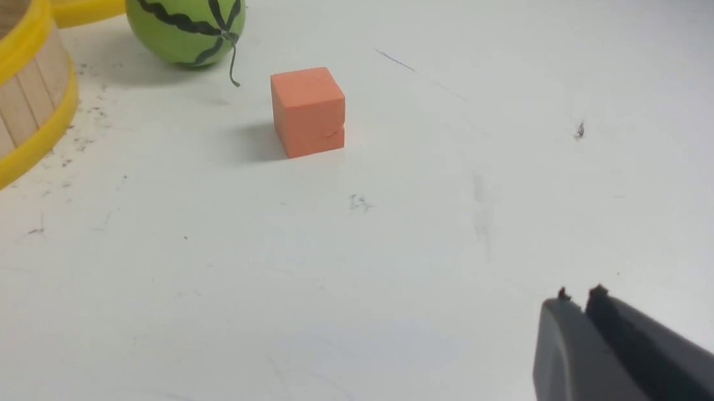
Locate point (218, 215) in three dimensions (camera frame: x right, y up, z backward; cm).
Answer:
(-7.1, -0.8, -30.0)

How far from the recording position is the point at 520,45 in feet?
1.450

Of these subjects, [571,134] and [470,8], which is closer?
[571,134]

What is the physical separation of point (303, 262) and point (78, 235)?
0.368 ft

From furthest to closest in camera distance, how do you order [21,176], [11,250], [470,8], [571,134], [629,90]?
[470,8] → [629,90] → [571,134] → [21,176] → [11,250]

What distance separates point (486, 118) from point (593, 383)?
11.82 inches

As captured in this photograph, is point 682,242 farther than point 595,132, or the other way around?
point 595,132

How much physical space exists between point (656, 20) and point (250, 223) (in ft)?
1.250

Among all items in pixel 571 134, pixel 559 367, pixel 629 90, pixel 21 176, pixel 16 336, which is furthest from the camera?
pixel 629 90

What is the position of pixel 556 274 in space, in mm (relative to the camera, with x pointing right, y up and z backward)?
(94, -35, -277)

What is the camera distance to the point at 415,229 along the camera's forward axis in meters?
0.296

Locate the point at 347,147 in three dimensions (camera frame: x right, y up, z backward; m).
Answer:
(-0.006, 0.031, -0.345)

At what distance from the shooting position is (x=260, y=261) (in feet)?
0.911

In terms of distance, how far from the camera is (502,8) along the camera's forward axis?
19.21 inches

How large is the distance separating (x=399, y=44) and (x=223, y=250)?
233mm

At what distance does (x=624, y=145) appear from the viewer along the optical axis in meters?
0.353

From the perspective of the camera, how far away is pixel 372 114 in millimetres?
371

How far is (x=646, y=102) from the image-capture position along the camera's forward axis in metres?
0.388

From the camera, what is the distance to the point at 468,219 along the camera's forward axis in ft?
0.992

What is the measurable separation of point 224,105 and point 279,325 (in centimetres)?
17.7

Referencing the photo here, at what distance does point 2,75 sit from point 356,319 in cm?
21.3

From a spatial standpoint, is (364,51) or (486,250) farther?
(364,51)

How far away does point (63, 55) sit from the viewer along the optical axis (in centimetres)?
35.1
